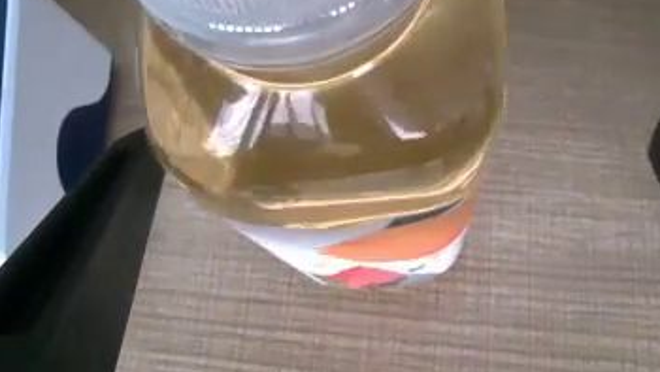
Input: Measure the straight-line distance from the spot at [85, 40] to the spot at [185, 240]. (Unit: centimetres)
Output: Around 8.5 centimetres
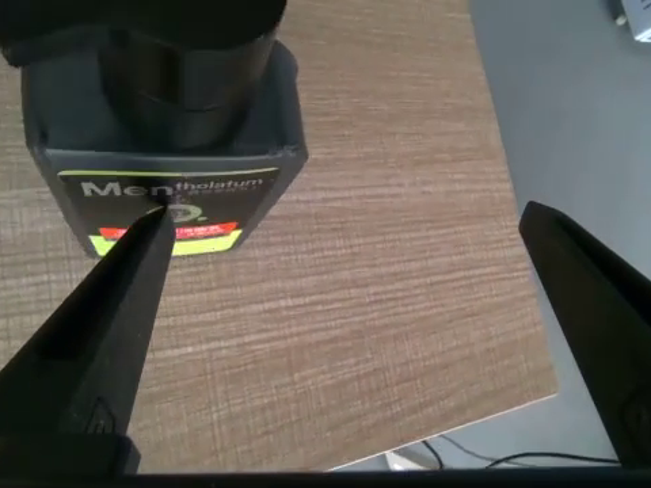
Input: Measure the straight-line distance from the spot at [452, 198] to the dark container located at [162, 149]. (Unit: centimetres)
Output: Around 20.2 centimetres
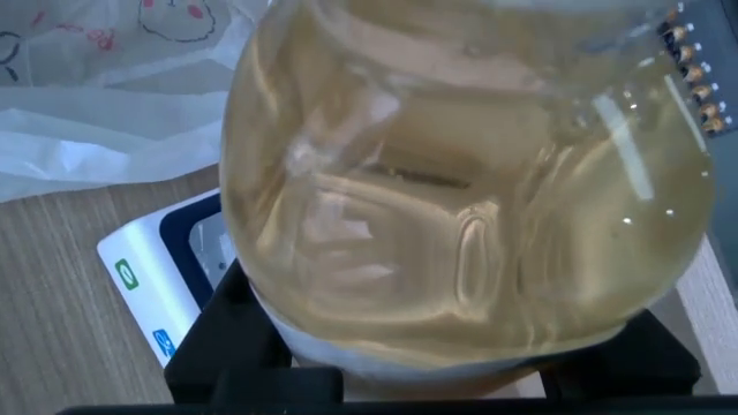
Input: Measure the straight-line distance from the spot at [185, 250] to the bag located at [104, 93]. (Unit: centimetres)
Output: Around 12.9 centimetres
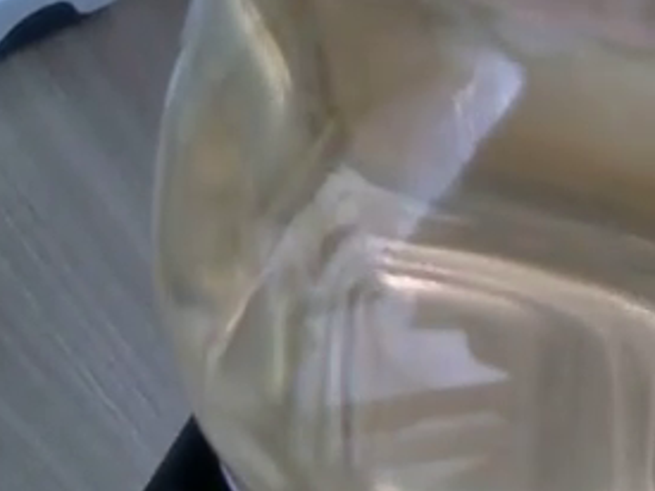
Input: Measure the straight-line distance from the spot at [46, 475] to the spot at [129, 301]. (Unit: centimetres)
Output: Around 8.9 centimetres
